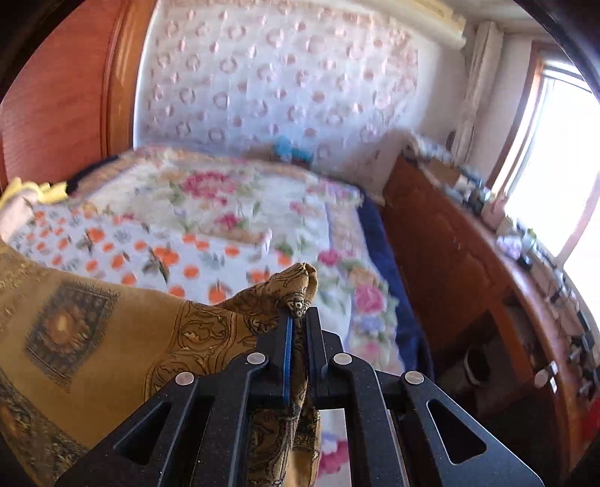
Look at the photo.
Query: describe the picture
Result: A black two-jaw gripper holds up a mustard-brown patterned cloth in front of floral bedding, with a cluttered cabinet by a bright window on the right.
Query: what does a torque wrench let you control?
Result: How tightly a fastener is turned
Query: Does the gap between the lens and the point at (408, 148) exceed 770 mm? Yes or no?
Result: Yes.
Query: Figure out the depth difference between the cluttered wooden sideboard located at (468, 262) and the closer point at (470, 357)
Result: 144 mm.
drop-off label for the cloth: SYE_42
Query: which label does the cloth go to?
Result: The cloth goes to SYE_42.
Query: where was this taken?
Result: In a bedroom
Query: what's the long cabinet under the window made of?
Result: Looks like wood
